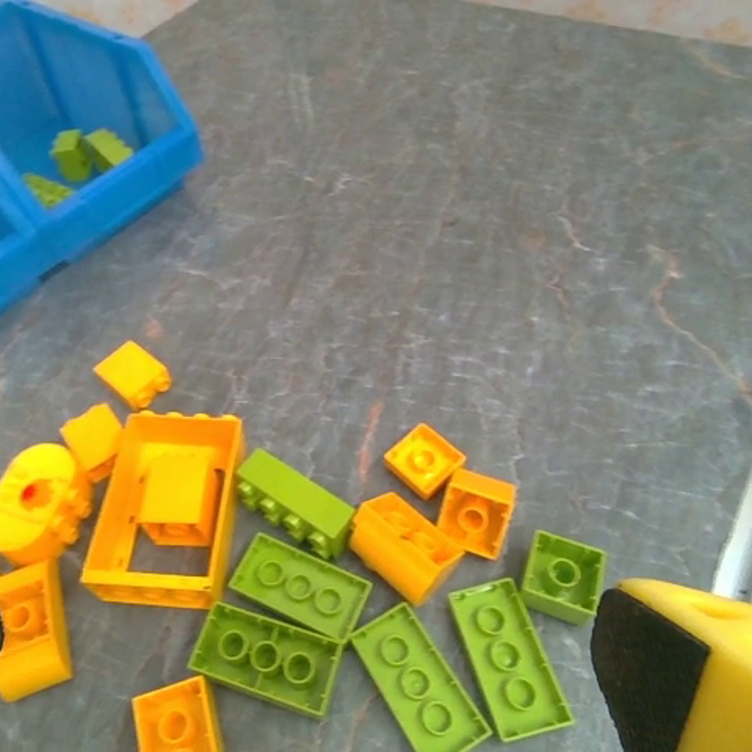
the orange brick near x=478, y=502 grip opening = 3.3cm
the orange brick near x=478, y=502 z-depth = 30.9cm
